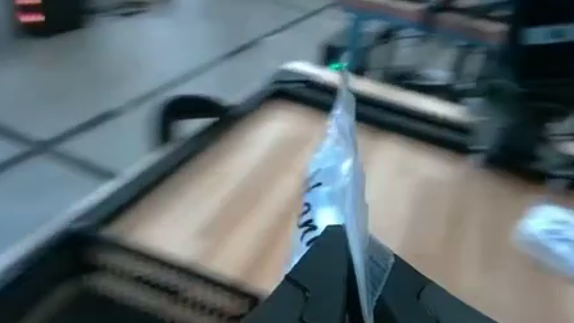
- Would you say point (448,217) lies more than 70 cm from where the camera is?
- no
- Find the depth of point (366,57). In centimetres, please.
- About 188.6 cm from the camera.
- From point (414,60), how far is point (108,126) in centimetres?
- approx 179.0 cm
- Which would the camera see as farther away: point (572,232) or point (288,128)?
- Point (288,128) is the farther one.
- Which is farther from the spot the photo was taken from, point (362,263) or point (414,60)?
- That would be point (414,60).
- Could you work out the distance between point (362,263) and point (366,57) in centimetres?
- Roughly 190.2 cm.
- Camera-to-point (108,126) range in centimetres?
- About 210.2 cm.
